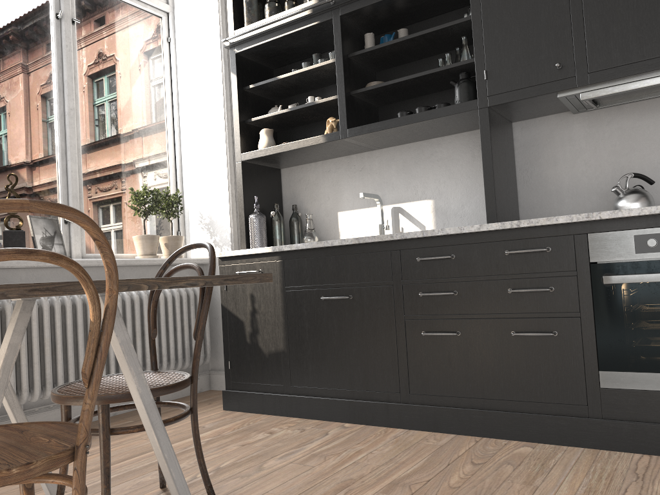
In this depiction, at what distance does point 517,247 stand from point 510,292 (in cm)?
20

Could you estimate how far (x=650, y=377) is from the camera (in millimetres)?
2202

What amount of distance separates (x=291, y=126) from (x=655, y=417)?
8.78ft

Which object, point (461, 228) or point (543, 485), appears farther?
point (461, 228)

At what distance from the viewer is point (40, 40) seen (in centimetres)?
353

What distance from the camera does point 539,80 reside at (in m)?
2.63

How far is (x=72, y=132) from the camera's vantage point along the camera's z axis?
142 inches

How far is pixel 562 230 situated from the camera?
7.81ft

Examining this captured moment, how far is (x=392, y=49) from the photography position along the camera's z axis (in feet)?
10.4

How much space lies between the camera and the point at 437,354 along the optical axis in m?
2.69

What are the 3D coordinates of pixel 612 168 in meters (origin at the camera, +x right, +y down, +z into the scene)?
(1.40, -0.41, 2.83)

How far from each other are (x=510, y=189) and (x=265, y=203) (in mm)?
1605

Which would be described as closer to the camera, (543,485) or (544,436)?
(543,485)

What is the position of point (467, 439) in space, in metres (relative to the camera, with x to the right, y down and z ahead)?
(0.61, 0.83, 2.54)

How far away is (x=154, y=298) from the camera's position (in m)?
2.17

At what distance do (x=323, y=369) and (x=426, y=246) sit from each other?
2.89 ft

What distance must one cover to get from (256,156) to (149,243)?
37.2 inches

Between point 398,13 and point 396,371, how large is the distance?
2.00m

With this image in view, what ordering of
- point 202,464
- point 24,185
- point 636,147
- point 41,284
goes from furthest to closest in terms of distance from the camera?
1. point 24,185
2. point 636,147
3. point 202,464
4. point 41,284

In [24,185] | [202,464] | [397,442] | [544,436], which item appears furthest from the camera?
[24,185]

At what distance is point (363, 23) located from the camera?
11.0 ft

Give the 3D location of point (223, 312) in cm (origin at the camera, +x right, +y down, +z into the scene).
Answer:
(-64, 37, 345)

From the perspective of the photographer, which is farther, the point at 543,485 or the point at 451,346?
the point at 451,346
